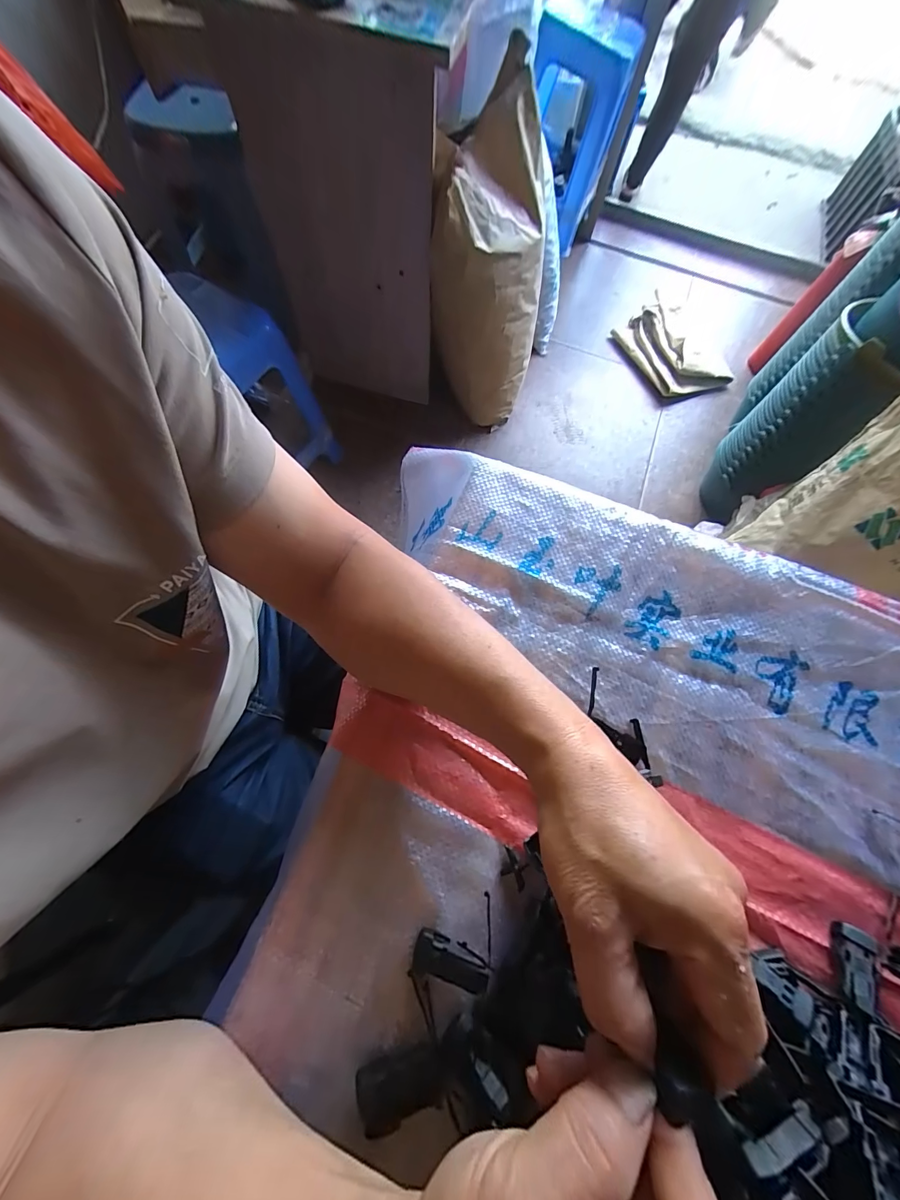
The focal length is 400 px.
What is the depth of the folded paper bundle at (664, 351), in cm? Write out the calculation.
Opposite edges: (655, 290), (732, 379)
Actual size ≈ 43.0 cm
Size in the image = √((732 - 655)² + (379 - 290)²) = 118 px
Distance = focal length × actual size / size in the image = 400 × 43.0 / 118 = 145.8 cm
